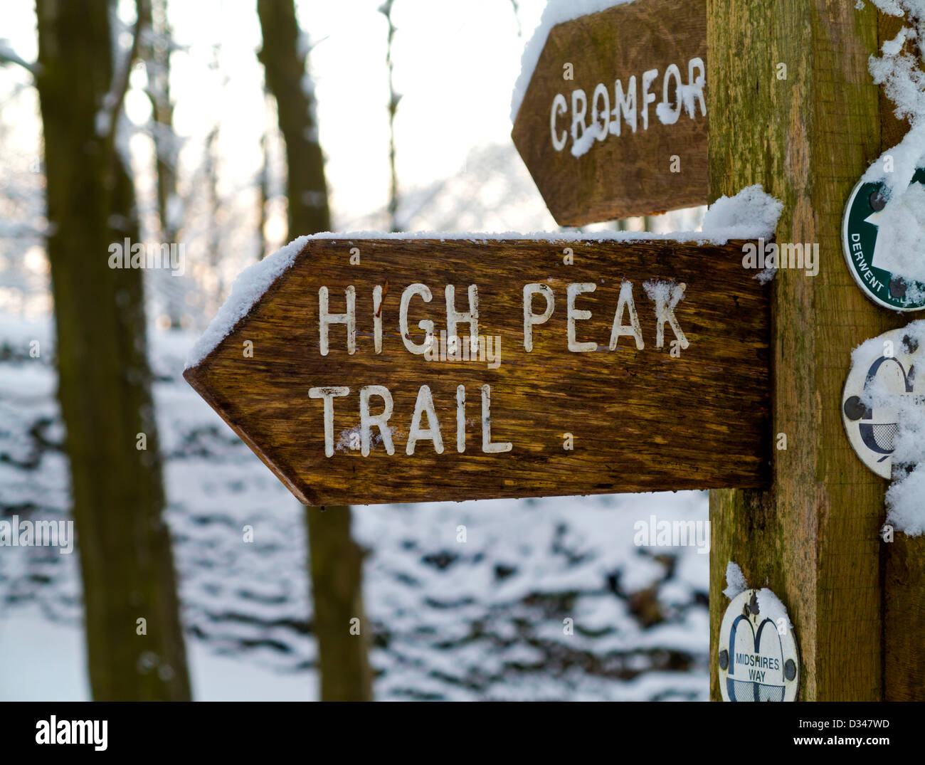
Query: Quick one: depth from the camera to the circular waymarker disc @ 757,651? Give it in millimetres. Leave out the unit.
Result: 873
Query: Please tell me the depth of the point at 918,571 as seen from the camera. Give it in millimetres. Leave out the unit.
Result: 848
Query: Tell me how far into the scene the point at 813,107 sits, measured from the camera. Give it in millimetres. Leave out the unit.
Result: 855
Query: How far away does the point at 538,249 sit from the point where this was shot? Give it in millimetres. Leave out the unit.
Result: 822
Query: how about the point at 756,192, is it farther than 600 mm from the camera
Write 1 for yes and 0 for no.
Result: 1
